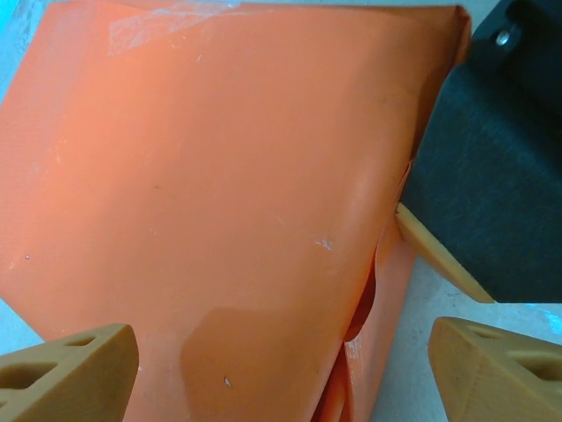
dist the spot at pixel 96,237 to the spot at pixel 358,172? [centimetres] Close to 10.1 centimetres.
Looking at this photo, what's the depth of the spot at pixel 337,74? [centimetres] Depth: 10.3 centimetres.
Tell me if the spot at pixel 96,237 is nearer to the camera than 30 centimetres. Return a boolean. True
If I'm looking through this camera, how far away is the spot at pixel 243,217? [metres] It's about 0.106 metres away.
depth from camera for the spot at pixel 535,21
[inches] Estimated at 2.5 inches.
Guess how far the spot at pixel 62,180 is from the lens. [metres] I'd estimate 0.145 metres.
